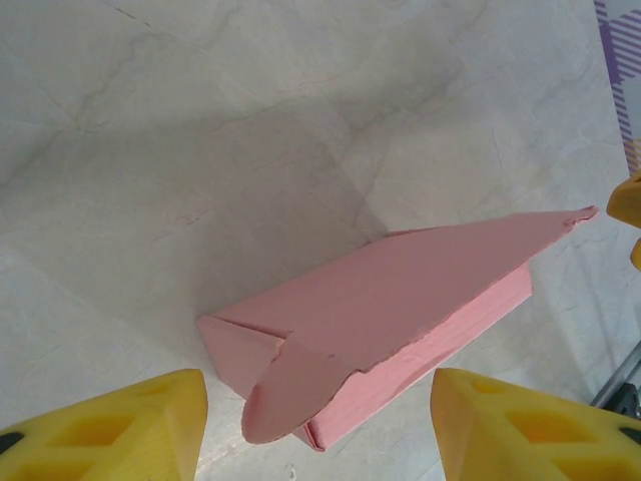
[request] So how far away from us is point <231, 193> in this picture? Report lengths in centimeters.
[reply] 23 centimeters
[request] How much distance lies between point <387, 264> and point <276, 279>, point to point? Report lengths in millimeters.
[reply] 74 millimeters
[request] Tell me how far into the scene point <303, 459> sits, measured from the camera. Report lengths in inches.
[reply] 10 inches
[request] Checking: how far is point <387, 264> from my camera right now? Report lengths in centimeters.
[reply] 20 centimeters
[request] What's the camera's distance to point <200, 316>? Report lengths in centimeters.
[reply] 22 centimeters
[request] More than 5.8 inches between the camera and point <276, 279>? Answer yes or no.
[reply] Yes
